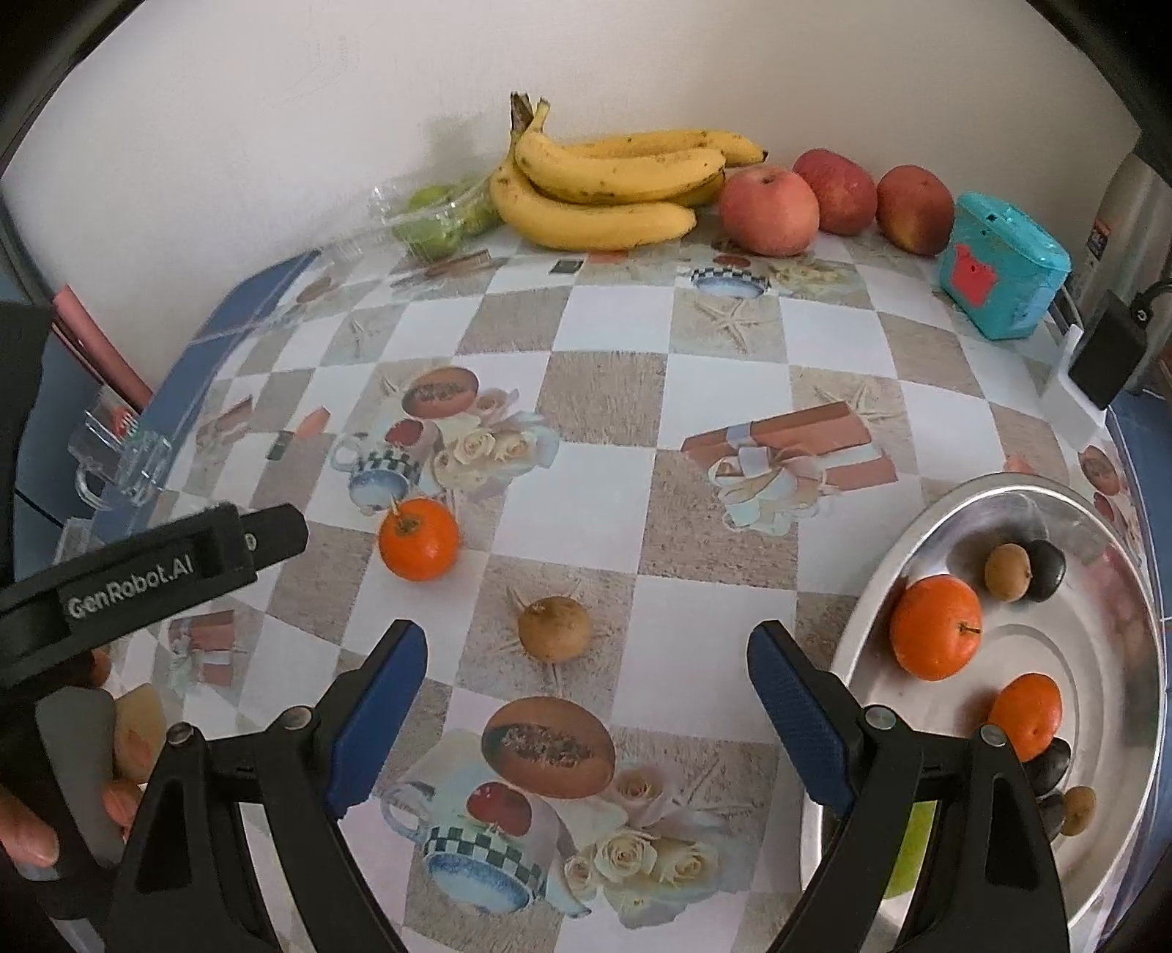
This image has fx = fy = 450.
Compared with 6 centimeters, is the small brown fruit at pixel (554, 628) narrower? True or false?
True.
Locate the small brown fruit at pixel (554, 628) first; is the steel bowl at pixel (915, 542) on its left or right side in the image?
Right.
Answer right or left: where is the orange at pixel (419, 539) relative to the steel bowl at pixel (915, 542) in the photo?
Left.
